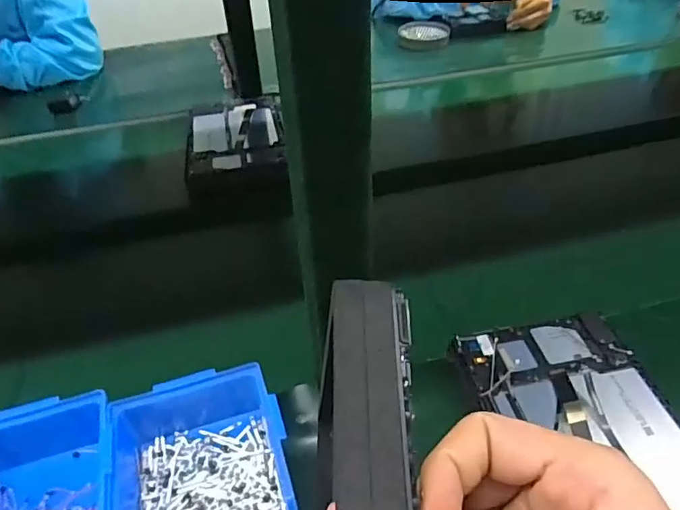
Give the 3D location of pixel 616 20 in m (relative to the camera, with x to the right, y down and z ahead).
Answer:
(0.817, -0.693, 1.532)

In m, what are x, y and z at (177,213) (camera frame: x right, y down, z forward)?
(-0.233, -0.059, 0.741)

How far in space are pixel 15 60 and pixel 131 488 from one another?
93.2 cm

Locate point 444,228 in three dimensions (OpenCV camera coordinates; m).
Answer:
(0.236, -0.060, 1.163)

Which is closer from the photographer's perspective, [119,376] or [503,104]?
[119,376]

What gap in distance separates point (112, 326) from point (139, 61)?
0.718m

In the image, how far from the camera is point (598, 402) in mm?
426

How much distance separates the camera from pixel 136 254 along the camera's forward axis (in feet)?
2.396

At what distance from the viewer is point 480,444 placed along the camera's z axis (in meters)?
0.179

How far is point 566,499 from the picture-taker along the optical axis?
164 mm

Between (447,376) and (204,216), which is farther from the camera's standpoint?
(204,216)

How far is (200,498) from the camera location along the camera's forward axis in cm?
40.5

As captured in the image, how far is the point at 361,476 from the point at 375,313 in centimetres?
5.4

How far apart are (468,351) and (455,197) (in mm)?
716

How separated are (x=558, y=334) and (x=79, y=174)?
4.214 ft

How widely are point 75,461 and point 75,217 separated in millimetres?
1129

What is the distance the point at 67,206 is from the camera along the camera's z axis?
4.505ft

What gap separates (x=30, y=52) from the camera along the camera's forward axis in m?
1.006

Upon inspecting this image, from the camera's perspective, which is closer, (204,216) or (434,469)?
(434,469)

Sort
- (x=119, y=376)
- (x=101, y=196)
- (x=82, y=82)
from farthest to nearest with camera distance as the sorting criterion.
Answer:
(x=101, y=196) → (x=82, y=82) → (x=119, y=376)

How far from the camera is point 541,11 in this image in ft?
3.798

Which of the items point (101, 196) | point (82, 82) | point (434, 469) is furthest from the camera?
point (101, 196)

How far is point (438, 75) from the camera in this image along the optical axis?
1104 millimetres
